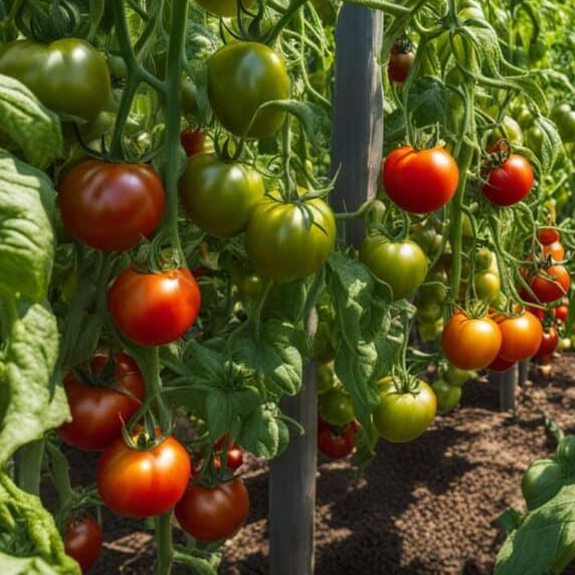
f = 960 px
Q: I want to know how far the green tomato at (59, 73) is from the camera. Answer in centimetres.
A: The camera is 60.7 centimetres from the green tomato at (59, 73).
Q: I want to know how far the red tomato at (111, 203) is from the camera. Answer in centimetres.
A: The camera is 63.3 centimetres from the red tomato at (111, 203).
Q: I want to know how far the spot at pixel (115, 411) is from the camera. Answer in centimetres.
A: The camera is 74.5 centimetres from the spot at pixel (115, 411).
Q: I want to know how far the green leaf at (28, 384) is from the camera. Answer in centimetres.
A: The camera is 53.3 centimetres from the green leaf at (28, 384).
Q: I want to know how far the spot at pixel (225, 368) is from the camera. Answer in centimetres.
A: The camera is 82.2 centimetres from the spot at pixel (225, 368).
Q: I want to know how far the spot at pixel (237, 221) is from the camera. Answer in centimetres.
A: The camera is 74.3 centimetres from the spot at pixel (237, 221).
